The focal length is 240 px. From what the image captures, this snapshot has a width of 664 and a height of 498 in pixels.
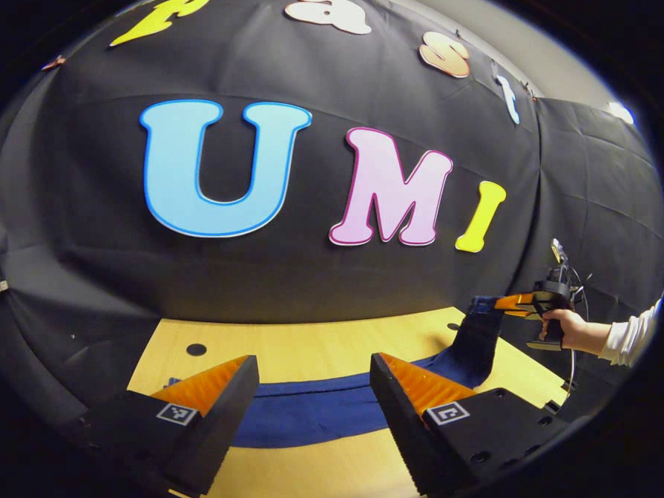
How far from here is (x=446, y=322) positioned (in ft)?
2.432

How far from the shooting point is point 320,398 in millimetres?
363

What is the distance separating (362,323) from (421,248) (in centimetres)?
30.9

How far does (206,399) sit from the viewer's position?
0.257 ft

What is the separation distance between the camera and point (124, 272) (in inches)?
16.29

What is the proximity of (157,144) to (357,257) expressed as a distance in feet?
1.830

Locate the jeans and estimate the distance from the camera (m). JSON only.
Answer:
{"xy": [315, 416], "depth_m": 0.318}

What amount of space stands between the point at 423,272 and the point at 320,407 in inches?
20.79

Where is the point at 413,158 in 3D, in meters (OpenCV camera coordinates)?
(0.212, -0.261, 0.542)

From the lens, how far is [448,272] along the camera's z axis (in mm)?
742

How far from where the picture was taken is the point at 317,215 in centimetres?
52.6

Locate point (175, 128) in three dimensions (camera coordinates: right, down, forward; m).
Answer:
(-0.307, -0.278, 0.339)

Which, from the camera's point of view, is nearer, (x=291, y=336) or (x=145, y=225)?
(x=145, y=225)

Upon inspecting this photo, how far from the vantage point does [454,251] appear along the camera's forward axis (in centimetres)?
71.0

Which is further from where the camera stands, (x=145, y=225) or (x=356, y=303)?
(x=356, y=303)

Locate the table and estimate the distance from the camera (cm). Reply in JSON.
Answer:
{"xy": [315, 353], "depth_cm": 52.5}

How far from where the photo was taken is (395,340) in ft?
2.025

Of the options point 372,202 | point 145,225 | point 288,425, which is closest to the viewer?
point 288,425

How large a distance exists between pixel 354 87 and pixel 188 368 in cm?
81.1
